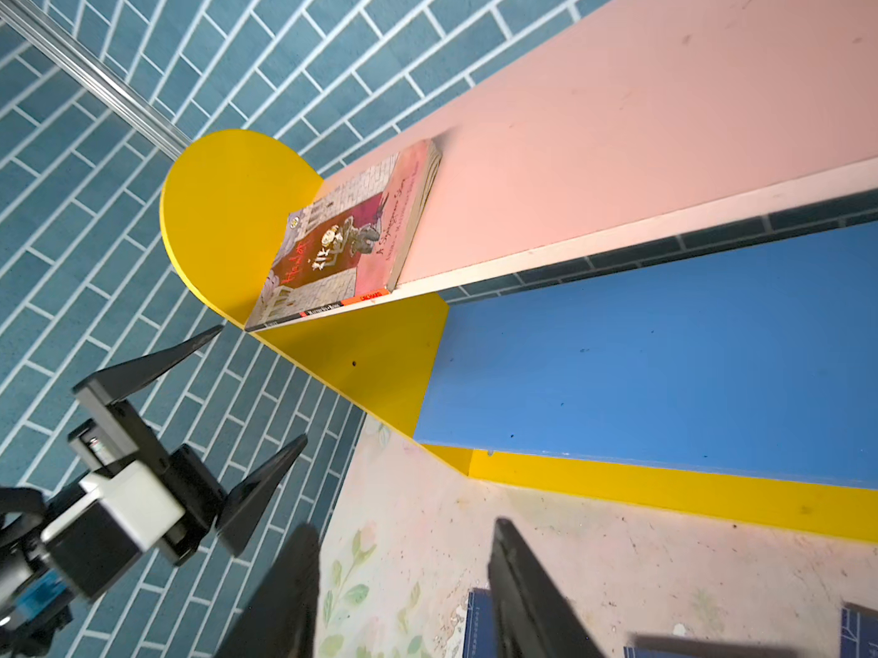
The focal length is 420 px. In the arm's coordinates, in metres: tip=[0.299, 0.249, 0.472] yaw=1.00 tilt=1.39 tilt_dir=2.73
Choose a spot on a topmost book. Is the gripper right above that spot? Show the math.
Topmost book: at (342, 252)
Spot straight below the gripper: (524, 607)
Gap right in the picture ≈ -0.093 m
Gap up in the picture ≈ 0.240 m
Picture right, in the arm's axes = (cos(yaw), sin(yaw)) = (cos(1.00), sin(1.00)) = (0.540, 0.841)
Picture up, in the arm's axes = (-sin(yaw), cos(yaw)) = (-0.841, 0.540)
Move = gap right × picture right + gap up × picture up = -0.093 × (0.540, 0.841) + 0.240 × (-0.841, 0.540) = (-0.252, 0.051) m
Target = tip + move = (0.299, 0.249) + (-0.252, 0.051) = (0.047, 0.300) m
Distance to move = √((-0.252)² + 0.051²) = 0.257 m
Lined up (within 0.02 m)? 0.257 ≥ 0.02, so no
